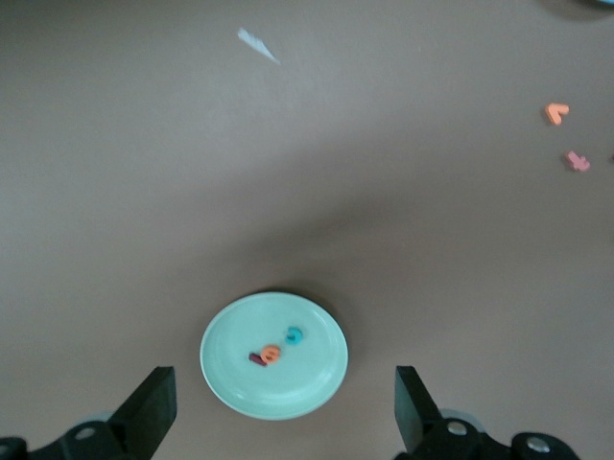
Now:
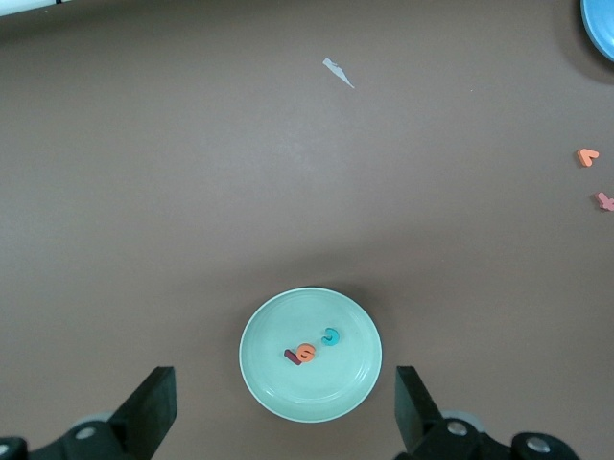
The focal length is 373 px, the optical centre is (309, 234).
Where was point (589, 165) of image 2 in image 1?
[558, 122]
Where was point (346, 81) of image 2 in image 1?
[270, 56]
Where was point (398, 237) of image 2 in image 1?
[352, 227]
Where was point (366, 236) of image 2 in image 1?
[317, 230]
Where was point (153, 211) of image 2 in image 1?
[78, 232]
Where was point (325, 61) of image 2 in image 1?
[241, 33]
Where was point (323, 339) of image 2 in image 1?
[287, 339]
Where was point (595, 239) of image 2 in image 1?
[565, 202]
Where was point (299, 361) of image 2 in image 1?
[265, 363]
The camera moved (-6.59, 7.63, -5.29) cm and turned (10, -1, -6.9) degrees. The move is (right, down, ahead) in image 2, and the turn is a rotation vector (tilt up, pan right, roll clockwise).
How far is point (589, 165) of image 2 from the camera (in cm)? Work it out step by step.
In image 1: (558, 122)
Lens distortion: small
With the camera's turn undone = (558, 122) rotated by (-10, 1, 6.9) degrees = (568, 219)
Disparity in y = 219 - 165 = 54 px
Pixels from centre = 219 - 234 = -15 px
Depth = (focal length * move down - pixels from centre * move ahead) / disparity = (373 * 7.63 - (-15) * (-5.29)) / 54 = (2845.99 - 79.35) / 54 = 2766.64 / 54 = 51.2 cm
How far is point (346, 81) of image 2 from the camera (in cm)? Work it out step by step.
In image 1: (270, 56)
Lens distortion: small
With the camera's turn undone = (270, 56) rotated by (-10, 1, 6.9) degrees = (295, 128)
Disparity in x = 295 - 346 = -51 px
Pixels from centre = 295 - 309 = -14 px
Depth = (focal length * move right - pixels from centre * move ahead) / disparity = (373 * (-6.59) - (-14) * (-5.29)) / (-51) = (-2458.07 - 74.06) / (-51) = -2532.13 / (-51) = 49.6 cm
